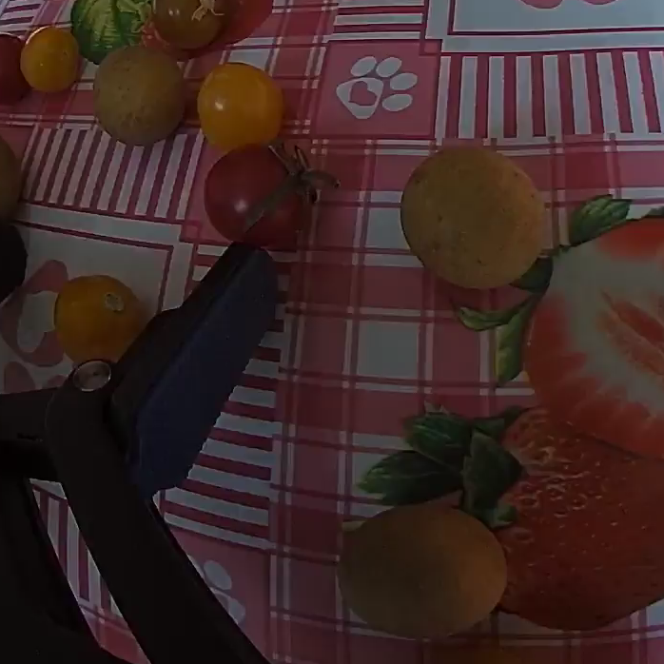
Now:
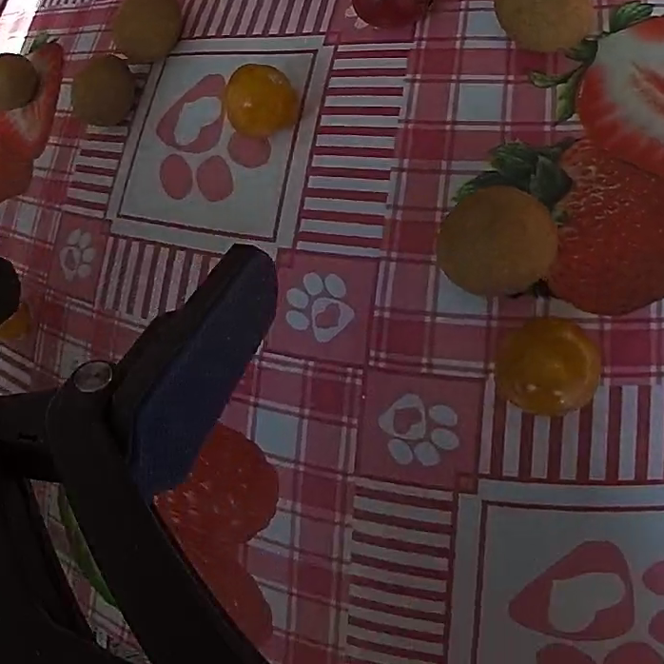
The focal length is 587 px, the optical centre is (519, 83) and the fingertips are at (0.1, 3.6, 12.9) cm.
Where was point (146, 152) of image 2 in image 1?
out of view
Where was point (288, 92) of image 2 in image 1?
[134, 311]
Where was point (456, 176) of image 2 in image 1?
[360, 455]
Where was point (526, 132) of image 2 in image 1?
[455, 397]
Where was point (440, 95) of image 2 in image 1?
[334, 336]
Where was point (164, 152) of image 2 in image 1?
[6, 357]
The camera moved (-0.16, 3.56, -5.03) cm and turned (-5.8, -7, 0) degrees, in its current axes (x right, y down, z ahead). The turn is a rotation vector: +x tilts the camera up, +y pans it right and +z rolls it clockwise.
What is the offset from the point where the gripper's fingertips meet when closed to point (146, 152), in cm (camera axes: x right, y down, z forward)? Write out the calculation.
Same point in image 1: out of view, so can't triangulate
Depth ≈ 16.4 cm
Right of the camera ≈ -12.3 cm
Down from the camera ≈ 2.3 cm
From the fingertips = (right, down, depth) - fingertips = (-12.3, 2.3, 16.4) - (0.1, 3.6, 12.9) = (-12.4, -1.3, 3.5) cm
Is that point where the fingertips would close? no
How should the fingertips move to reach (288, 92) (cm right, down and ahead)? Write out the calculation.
Same point in image 1: (134, 311)
Lens distortion: too large to triangulate
Depth ≈ 15.6 cm
Right of the camera ≈ -6.5 cm
Down from the camera ≈ 0.3 cm
From the fingertips = (right, down, depth) - fingertips = (-6.5, 0.3, 15.6) - (0.1, 3.6, 12.9) = (-6.6, -3.3, 2.7) cm
Is that point where the fingertips would close? no
